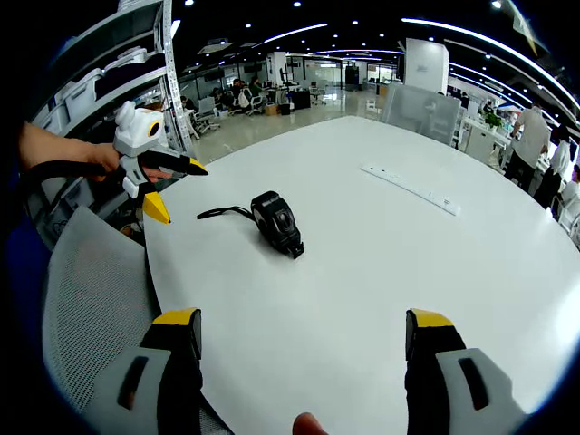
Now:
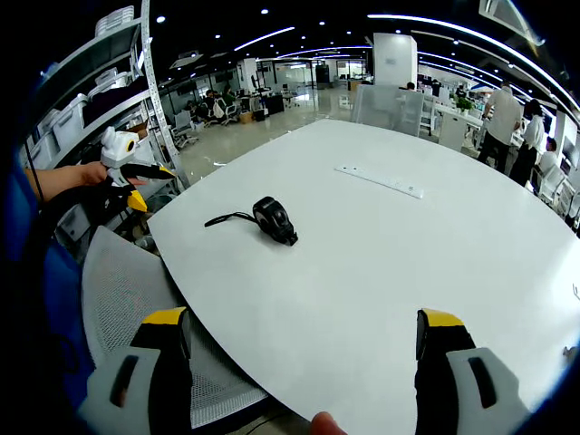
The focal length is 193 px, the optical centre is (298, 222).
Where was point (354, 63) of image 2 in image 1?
[385, 68]
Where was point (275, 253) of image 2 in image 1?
[272, 263]
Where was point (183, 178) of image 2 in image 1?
hidden
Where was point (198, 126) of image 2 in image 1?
[221, 113]
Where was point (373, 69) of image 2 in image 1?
[404, 75]
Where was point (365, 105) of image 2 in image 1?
[395, 109]
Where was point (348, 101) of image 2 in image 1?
[375, 105]
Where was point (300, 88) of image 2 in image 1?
[328, 87]
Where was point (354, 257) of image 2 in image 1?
[372, 285]
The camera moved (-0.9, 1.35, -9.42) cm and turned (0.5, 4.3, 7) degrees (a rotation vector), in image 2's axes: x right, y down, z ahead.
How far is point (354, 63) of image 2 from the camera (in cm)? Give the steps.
In image 1: (385, 68)
Lens distortion: too large to triangulate
Depth by eye: about 462.6 cm
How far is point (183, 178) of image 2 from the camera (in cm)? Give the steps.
In image 1: hidden, so can't triangulate
Depth by eye: about 103.5 cm
